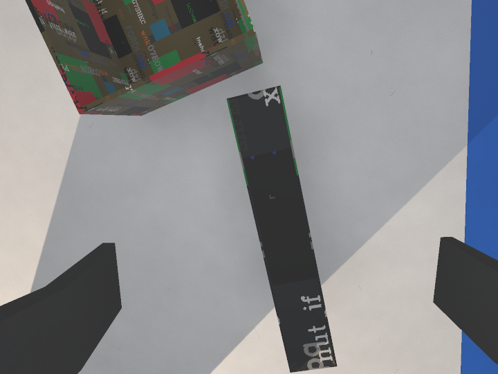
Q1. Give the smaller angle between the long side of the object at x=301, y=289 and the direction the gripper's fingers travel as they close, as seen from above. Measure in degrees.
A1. 78

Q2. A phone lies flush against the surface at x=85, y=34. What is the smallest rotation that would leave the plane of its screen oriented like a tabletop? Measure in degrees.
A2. 90

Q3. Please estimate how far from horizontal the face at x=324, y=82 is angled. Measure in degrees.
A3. 0

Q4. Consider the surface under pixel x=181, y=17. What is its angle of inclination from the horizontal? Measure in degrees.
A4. 0

